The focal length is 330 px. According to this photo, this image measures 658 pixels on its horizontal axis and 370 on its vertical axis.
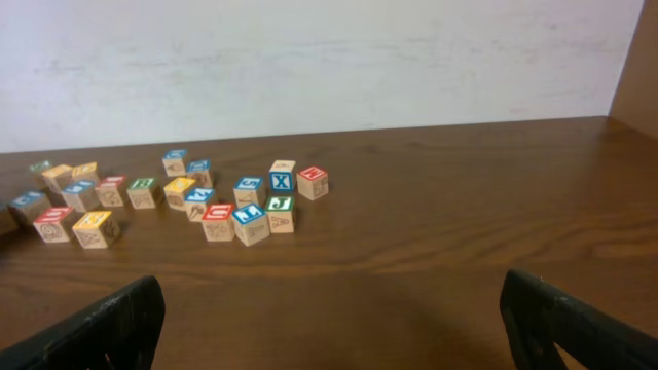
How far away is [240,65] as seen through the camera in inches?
21.80

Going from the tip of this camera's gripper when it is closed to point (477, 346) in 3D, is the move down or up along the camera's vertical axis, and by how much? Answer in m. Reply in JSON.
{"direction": "down", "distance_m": 0.088}

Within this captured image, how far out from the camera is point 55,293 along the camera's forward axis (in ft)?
1.066

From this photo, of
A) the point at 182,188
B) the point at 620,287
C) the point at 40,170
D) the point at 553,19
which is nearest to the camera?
the point at 620,287

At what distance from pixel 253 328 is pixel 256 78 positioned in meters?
0.419

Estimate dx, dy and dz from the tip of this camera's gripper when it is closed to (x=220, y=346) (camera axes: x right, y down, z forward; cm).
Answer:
(-8.4, 9.6, 17.0)

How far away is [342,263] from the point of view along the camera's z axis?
13.11 inches

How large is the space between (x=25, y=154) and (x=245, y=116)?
429mm

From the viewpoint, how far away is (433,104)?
1.966 ft

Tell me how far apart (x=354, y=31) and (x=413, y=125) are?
0.201 metres

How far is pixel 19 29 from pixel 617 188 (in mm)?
879

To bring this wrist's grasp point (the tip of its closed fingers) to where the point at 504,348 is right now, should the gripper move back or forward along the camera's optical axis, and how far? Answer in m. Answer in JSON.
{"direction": "forward", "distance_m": 0.151}

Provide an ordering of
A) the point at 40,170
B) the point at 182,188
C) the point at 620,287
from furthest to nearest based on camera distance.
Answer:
1. the point at 40,170
2. the point at 182,188
3. the point at 620,287

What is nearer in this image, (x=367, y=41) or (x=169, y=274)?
(x=169, y=274)

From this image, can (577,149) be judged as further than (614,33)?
No

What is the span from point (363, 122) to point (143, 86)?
0.388 m

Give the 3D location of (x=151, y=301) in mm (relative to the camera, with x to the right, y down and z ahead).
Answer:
(-46, 31, 88)

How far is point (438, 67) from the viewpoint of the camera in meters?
0.566

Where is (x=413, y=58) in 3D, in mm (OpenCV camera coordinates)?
(147, -210, 557)

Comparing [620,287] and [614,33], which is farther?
[614,33]

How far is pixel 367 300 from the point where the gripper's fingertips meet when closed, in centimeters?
21.3

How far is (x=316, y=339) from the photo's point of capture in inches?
10.40

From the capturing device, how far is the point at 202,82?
1.860 feet

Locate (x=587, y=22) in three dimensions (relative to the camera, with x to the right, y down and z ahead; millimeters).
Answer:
(426, -263, 538)

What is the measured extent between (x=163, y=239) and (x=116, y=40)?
35.8cm

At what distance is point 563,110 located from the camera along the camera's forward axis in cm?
61.4

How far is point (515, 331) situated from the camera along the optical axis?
8.9 centimetres
